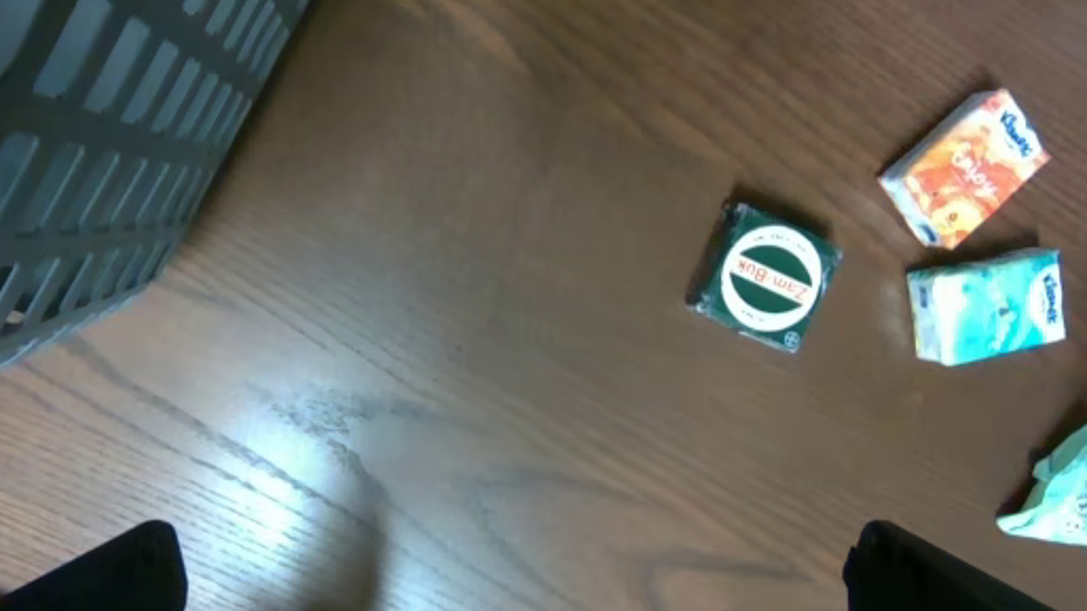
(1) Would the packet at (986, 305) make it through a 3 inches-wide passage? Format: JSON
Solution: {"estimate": true}
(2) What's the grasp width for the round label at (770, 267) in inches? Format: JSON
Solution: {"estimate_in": 2}
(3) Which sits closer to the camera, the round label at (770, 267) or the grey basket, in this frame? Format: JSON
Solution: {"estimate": "grey basket"}
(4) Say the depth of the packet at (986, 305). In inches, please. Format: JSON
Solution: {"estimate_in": 14}
